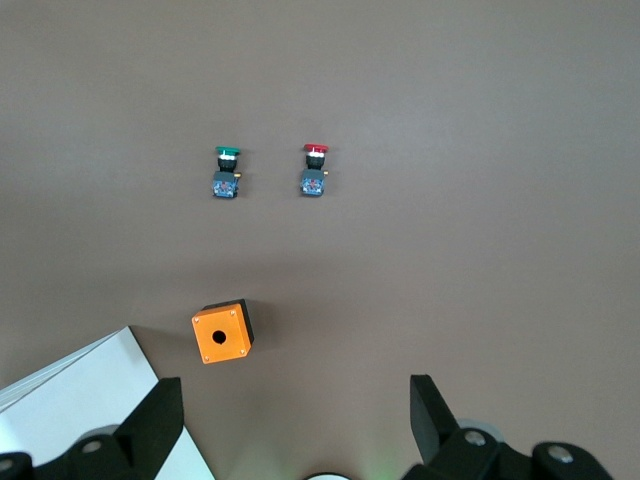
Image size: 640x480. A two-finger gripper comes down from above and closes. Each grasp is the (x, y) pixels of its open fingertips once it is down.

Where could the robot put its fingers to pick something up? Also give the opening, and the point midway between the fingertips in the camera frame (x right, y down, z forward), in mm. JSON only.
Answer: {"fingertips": [[213, 169], [247, 175]], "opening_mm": 56, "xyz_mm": [-147, -110, 619]}

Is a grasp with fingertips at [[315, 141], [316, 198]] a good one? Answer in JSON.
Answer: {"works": true}

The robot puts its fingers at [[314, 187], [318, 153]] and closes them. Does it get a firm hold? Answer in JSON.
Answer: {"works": false, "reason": "too_narrow"}

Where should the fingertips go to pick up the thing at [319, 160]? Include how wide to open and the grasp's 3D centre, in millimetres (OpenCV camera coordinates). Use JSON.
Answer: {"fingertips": [[298, 168], [332, 172]], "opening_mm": 53, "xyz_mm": [-11, -113, 615]}

